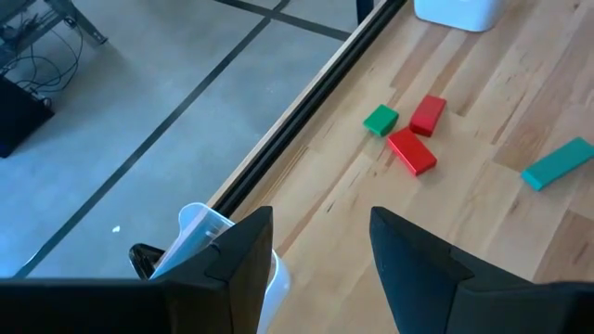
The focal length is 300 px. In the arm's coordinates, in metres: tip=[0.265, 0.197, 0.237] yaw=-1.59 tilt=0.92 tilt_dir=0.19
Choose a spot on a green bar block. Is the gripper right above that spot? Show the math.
Green bar block: pixel (555, 165)
Where the gripper would land: (373, 305)
Offset right in the image ≈ 0.212 m
Offset up in the image ≈ 0.129 m
Image right, in the arm's axes = (cos(yaw), sin(yaw)) = (cos(-1.59), sin(-1.59)) = (-0.019, -1.000)
Image up, in the arm's axes = (-sin(yaw), cos(yaw)) = (1.000, -0.019)
Move = offset right × image right + offset up × image up = 0.212 × (-0.019, -1.000) + 0.129 × (1.000, -0.019) = (0.125, -0.214) m
Goal = tip + move = (0.265, 0.197) + (0.125, -0.214) = (0.390, -0.017) m
Distance to move = √(0.125² + (-0.214)²) = 0.248 m
Lined up (within 0.02 m)? 0.248 ≥ 0.02, so no
